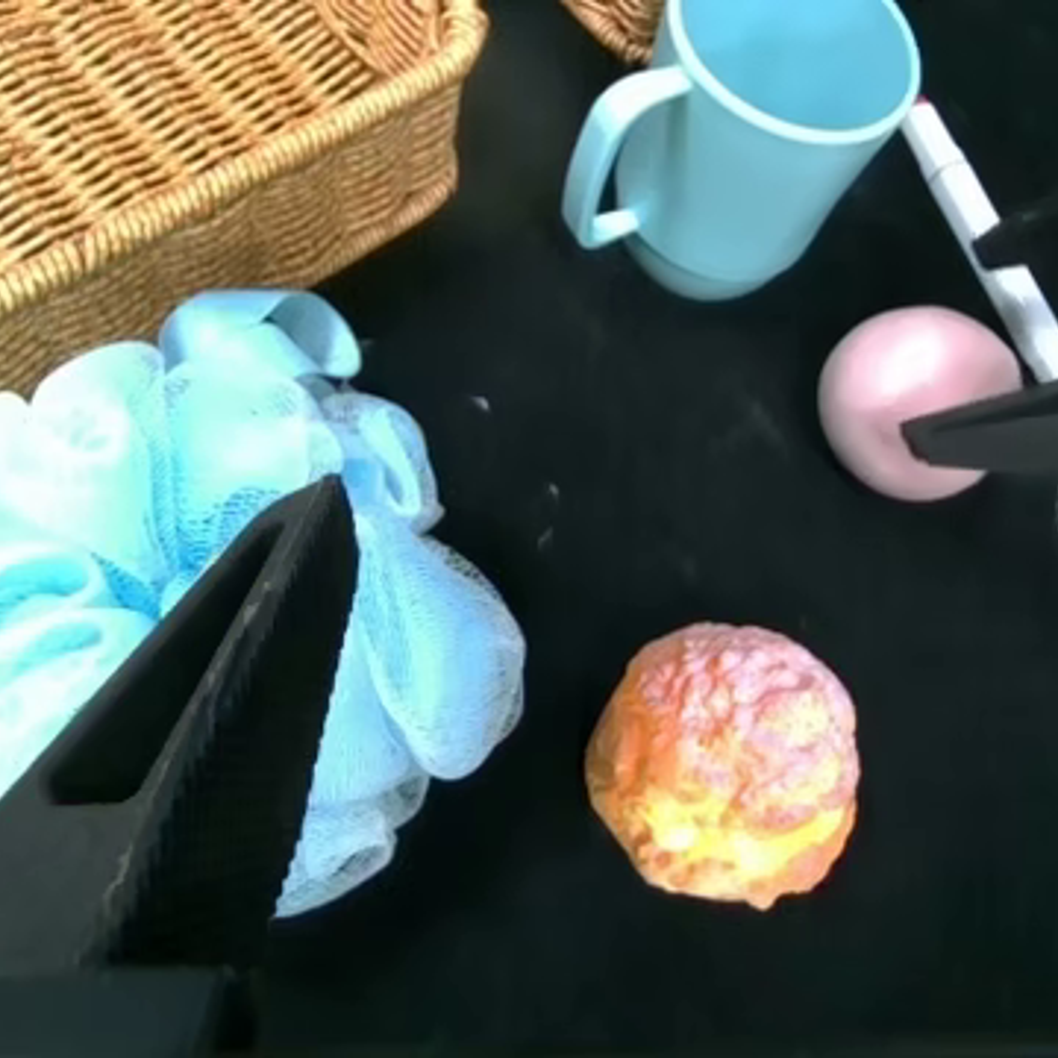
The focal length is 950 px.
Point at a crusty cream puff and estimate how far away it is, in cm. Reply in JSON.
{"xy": [724, 756], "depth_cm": 23.7}
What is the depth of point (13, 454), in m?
0.174
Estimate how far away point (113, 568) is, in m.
0.174
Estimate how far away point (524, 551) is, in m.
0.297
